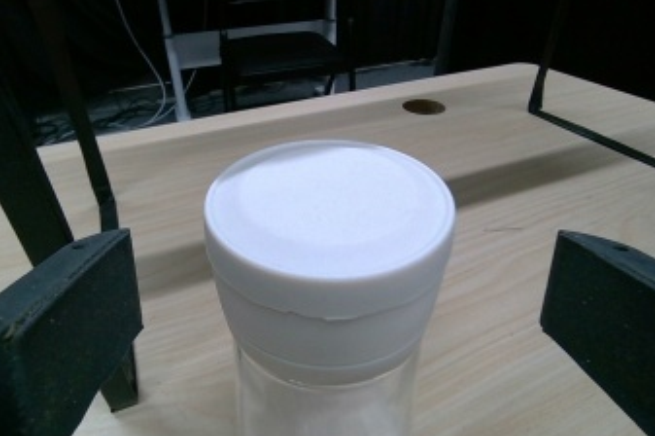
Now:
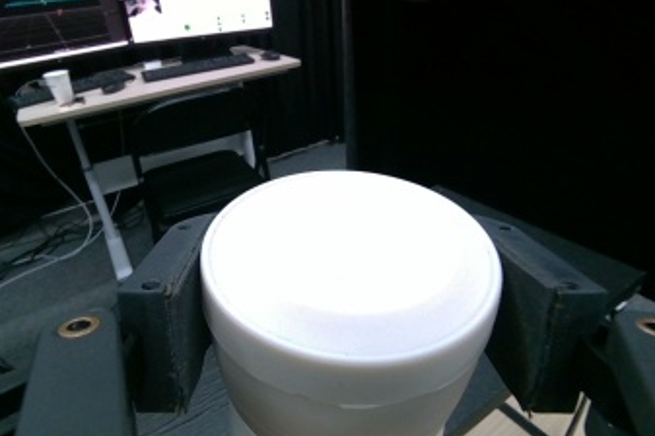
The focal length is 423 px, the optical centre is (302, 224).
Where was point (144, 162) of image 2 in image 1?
[227, 33]
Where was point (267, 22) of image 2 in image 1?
out of view
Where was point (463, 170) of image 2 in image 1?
[579, 55]
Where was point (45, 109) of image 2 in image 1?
out of view
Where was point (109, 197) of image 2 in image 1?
[186, 73]
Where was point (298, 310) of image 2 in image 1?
moved
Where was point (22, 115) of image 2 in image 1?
out of view
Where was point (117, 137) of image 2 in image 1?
[201, 10]
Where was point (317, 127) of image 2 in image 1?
[403, 43]
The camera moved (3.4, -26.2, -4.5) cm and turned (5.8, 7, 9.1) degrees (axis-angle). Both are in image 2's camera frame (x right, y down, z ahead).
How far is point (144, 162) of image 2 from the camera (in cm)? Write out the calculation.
In image 1: (227, 33)
Lens distortion: small
With the camera's turn undone = (227, 33) rotated by (-5.8, -7, -9.1) degrees = (150, 95)
Shift in y = 95 - 162 = -67 px
Pixels from centre = 95 - 224 = -129 px
Depth = (focal length × move down - pixels from centre × move ahead) / shift = (423 × (-26.2) - (-129) × (-4.5)) / (-67) = (-11082.6 - 580.5) / (-67) = -11663.1 / (-67) = 174.1 cm
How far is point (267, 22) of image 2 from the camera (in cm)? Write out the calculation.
In image 1: out of view, so can't triangulate
Estimated depth ≈ 187.6 cm
